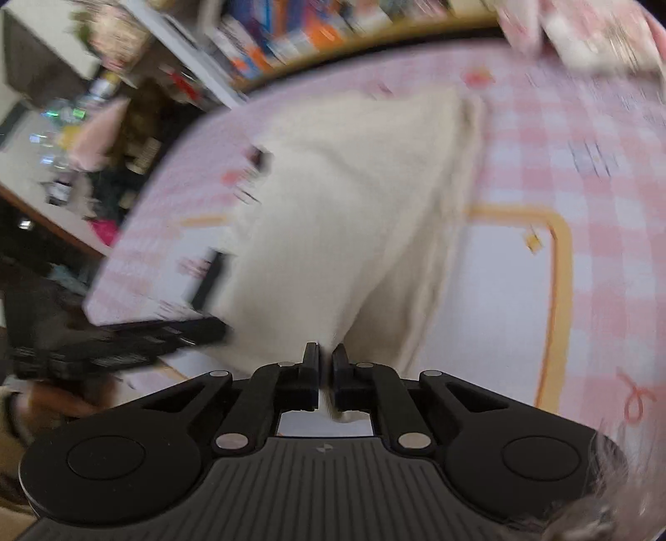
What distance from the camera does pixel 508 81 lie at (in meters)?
0.246

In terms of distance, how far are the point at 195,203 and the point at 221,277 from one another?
0.709 feet

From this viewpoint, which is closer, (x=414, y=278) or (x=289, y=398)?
(x=289, y=398)

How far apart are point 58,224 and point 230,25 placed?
2.529m

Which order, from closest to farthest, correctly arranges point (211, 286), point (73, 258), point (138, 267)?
point (211, 286) → point (138, 267) → point (73, 258)

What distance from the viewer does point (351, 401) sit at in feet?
0.292

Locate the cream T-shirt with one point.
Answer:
(354, 216)

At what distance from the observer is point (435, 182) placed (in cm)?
21.9

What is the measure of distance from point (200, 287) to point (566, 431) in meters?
0.343

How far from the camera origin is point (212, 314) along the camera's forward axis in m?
0.291

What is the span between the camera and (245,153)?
1.488 ft

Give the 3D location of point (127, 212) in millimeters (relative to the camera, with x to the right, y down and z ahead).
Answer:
(-547, -181, 742)

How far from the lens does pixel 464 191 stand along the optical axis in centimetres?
21.3

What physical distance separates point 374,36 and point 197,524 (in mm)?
559

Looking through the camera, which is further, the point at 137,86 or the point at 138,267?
the point at 137,86

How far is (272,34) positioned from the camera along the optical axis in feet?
1.622

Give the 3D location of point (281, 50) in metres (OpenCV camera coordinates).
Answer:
(-0.078, -0.438, 0.483)

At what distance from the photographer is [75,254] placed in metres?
2.462
